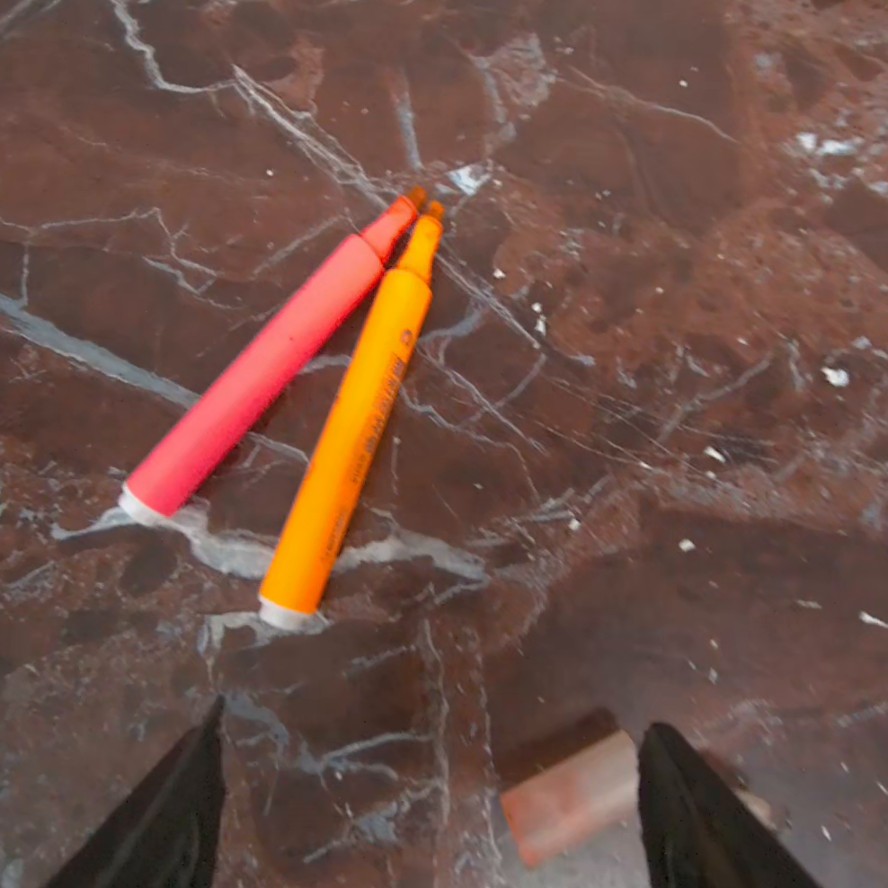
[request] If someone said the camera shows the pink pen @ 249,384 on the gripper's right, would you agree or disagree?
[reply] Disagree.
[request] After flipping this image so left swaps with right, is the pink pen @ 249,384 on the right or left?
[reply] Right.
